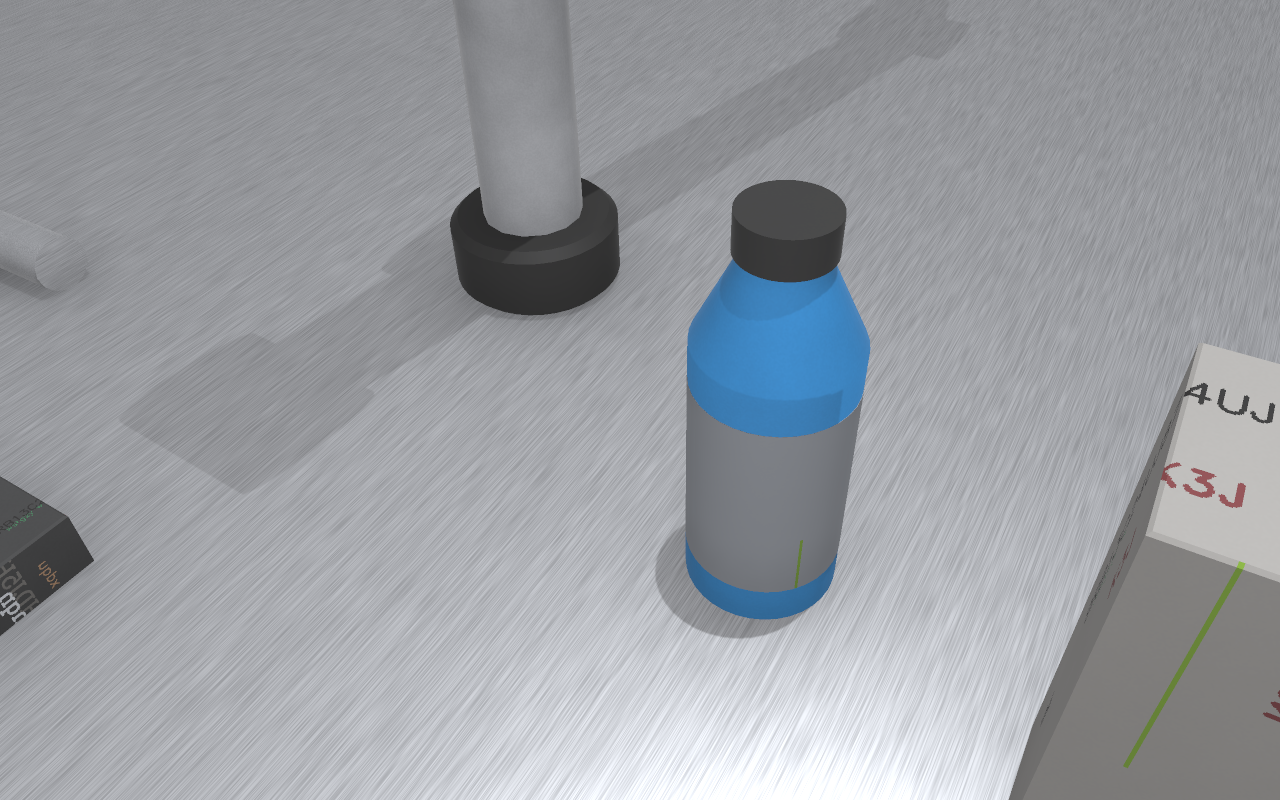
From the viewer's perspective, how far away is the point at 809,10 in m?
0.737

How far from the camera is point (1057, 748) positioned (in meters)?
0.222

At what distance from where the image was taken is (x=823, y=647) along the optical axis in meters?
0.338

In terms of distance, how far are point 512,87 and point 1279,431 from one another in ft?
1.017

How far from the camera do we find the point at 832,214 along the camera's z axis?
0.268 metres

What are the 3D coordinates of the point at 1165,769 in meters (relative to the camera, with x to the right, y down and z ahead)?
(0.107, 0.075, 0.209)

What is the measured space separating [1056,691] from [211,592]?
275 millimetres

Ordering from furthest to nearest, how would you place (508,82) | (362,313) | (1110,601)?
(362,313) → (508,82) → (1110,601)

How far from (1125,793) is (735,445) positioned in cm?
13.0

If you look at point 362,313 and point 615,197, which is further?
point 615,197

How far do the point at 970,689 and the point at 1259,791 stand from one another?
12.8 cm

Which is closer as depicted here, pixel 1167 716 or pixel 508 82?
pixel 1167 716

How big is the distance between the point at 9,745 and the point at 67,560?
67mm

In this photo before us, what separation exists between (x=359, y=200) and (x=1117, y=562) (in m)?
0.447

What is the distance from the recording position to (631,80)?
65.9cm

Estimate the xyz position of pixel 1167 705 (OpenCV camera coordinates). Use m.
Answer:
(0.101, 0.059, 0.198)

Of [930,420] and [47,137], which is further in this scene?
[47,137]

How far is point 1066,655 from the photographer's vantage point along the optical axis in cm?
27.3

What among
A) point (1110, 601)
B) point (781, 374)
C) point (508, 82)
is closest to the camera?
point (1110, 601)

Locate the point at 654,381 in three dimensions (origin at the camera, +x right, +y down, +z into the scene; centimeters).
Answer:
(0.6, -0.8, 43.9)

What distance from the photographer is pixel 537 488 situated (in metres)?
0.394

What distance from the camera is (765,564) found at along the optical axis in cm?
32.7

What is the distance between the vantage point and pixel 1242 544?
0.569 feet
